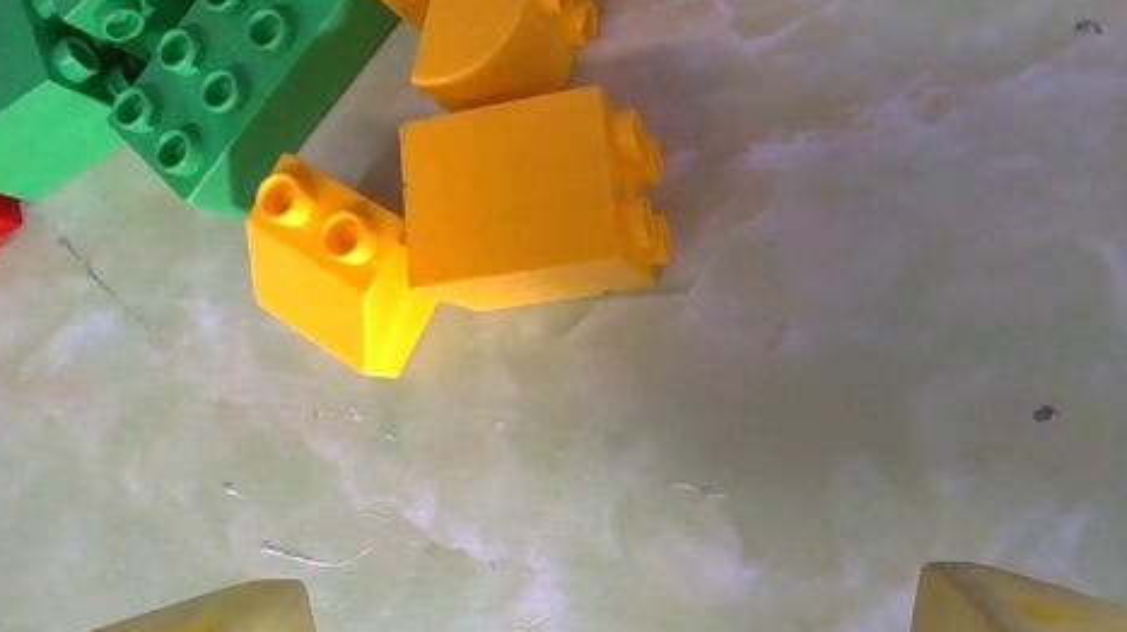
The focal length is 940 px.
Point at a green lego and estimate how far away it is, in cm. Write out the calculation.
Location: (281, 30)
Edges: (189, 12), (322, 117)
Span in pixels = sqrt((322 - 189)**2 + (117 - 12)**2) = 169 px
Real span ~ 3.6 cm
Distance = focal length * real span / span in pixels = 940 * 3.6 / 169 = 20.0 cm
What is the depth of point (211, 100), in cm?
19.7
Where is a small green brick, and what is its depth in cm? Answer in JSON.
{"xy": [1, 90], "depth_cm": 20.1}
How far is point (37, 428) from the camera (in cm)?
22.2
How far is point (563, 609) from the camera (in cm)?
18.1
